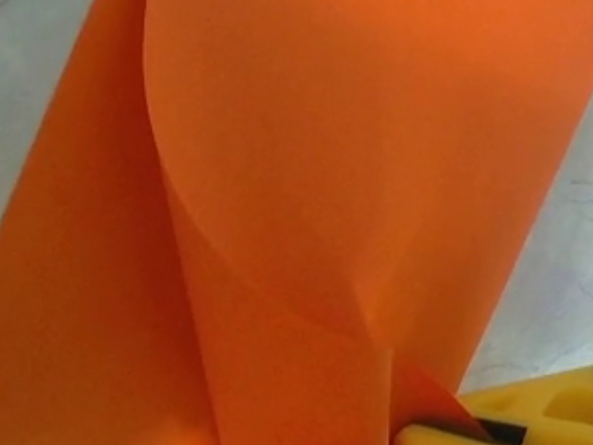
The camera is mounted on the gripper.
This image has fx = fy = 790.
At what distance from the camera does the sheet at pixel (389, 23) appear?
10.5 centimetres
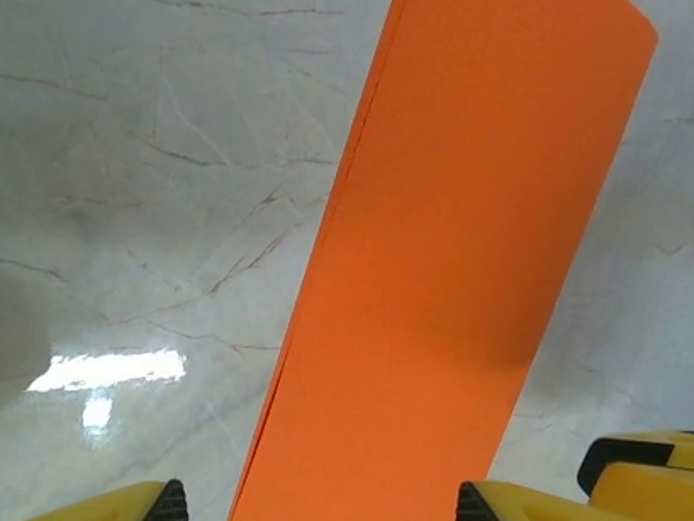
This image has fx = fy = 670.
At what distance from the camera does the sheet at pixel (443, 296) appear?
16.6 centimetres
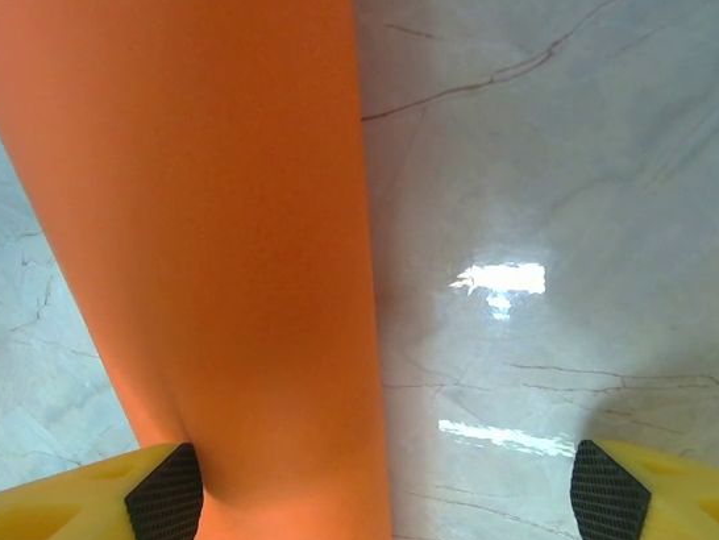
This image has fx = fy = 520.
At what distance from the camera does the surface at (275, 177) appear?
7.6 centimetres
